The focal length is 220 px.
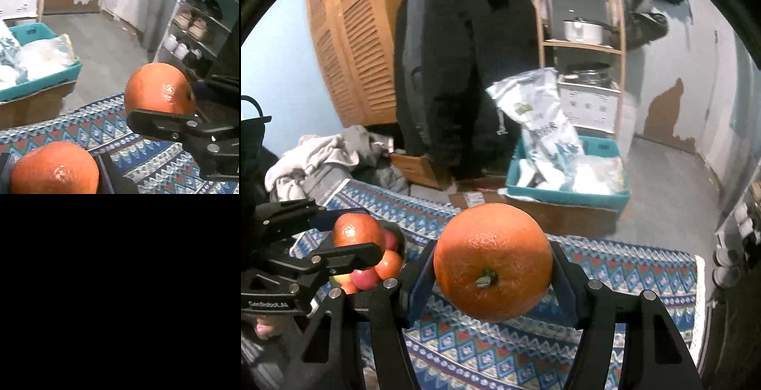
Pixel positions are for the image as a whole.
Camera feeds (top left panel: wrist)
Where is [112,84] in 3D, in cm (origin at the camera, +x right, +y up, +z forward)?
(-3.8, 7.1, 124.3)

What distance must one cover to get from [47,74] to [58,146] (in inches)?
21.05

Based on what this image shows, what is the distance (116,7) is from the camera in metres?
1.90

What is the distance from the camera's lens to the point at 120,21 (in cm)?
191.4

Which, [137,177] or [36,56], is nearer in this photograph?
[137,177]

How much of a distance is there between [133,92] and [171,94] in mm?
28

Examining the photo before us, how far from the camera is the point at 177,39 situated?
4.272ft

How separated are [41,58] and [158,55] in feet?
3.23

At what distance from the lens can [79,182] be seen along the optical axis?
92mm

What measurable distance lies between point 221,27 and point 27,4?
3.307 ft

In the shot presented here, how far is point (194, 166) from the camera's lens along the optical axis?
1.648ft

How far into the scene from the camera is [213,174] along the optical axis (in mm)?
107

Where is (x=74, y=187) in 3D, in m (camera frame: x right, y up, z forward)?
(-0.018, -0.040, 0.090)

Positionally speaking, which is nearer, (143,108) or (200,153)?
(200,153)

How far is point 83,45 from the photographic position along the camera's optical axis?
1.46 meters

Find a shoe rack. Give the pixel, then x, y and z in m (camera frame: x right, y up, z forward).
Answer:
(207,11), at (0.533, 0.464, 1.106)

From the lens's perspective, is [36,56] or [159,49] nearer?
[36,56]

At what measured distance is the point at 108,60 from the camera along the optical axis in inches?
55.71
